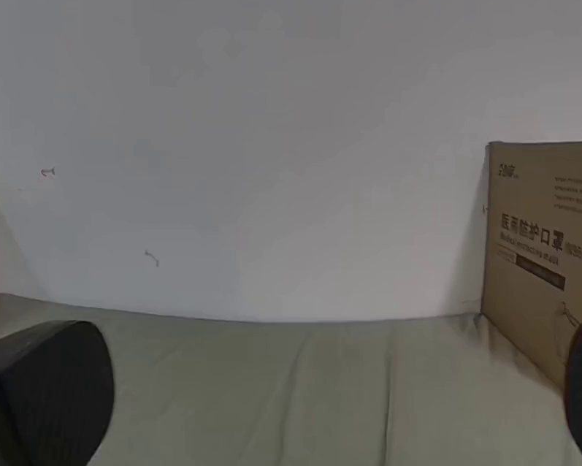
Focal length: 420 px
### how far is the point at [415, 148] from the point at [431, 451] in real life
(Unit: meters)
It comes to 0.75 meters.

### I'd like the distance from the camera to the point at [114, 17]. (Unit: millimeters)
About 995 millimeters.

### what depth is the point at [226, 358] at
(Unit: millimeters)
Roughly 919 millimeters from the viewpoint.

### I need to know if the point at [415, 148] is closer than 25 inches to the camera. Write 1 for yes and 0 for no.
0

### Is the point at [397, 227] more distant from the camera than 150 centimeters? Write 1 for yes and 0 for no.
0

